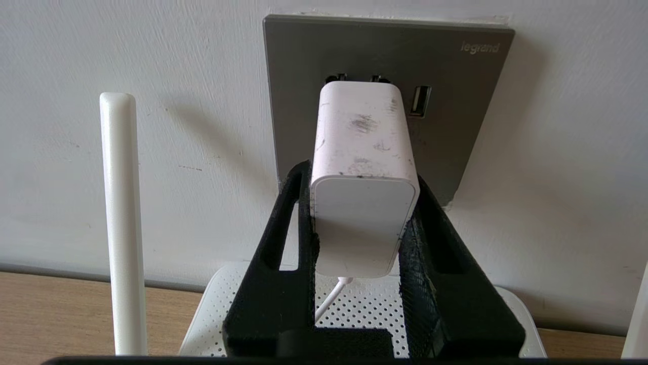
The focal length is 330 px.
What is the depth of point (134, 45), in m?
0.129
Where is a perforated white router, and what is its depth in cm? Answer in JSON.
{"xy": [354, 315], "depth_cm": 19.6}
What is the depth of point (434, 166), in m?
0.138
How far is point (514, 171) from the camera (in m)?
0.141
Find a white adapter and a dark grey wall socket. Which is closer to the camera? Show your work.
White adapter: pixel (364, 152), depth: about 9.1 cm
Dark grey wall socket: pixel (455, 116), depth: about 12.3 cm
Depths: 9.1 < 12.3
Answer: white adapter
